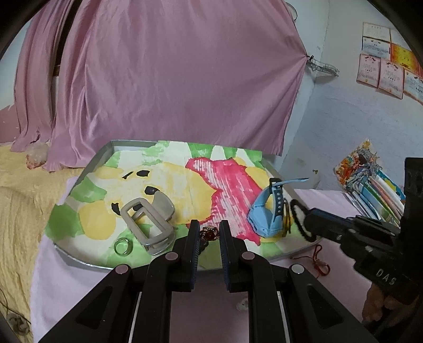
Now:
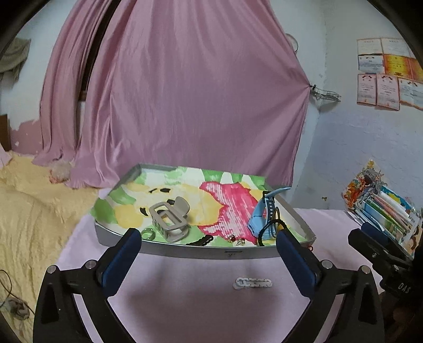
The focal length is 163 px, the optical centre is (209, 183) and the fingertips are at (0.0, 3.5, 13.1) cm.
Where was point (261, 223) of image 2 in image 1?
[264, 217]
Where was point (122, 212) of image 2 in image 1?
[89, 213]
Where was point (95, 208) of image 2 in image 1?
[49, 224]
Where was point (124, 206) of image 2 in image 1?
[92, 205]
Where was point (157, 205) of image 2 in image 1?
[132, 203]
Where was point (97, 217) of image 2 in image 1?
[54, 237]
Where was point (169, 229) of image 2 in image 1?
[148, 244]
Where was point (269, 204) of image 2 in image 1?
[277, 196]
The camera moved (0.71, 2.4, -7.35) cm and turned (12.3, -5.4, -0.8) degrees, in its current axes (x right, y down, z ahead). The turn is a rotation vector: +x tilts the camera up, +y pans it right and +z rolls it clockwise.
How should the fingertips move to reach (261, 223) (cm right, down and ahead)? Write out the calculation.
Same point in image 1: (264, 217)
Lens distortion: small
Without the rotation = (264, 217) rotated by (-12.3, 5.4, 0.8) degrees = (286, 259)
Parallax in y = 259 − 223 = 36 px
Pixels from centre = 259 − 183 = 76 px
Depth = (focal length × move down − pixels from centre × move ahead) / parallax = (163 × 2.4 − 76 × (-7.35)) / 36 = (391.2 − (-558.6)) / 36 = 949.8 / 36 = 26.4 cm
Right of the camera ≈ 8.9 cm
Down from the camera ≈ 6.9 cm
From the fingertips = (right, down, depth) − fingertips = (8.9, 6.9, 26.4) − (0.0, 3.5, 13.1) = (8.9, 3.4, 13.3) cm
Between the fingers? no
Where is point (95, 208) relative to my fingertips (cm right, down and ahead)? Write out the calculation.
Same point in image 1: (49, 224)
Lens distortion: too large to triangulate
Depth by eye ≈ 16.8 cm
Right of the camera ≈ -14.5 cm
Down from the camera ≈ 3.1 cm
From the fingertips = (right, down, depth) − fingertips = (-14.5, 3.1, 16.8) − (0.0, 3.5, 13.1) = (-14.5, -0.4, 3.7) cm
Between the fingers? no
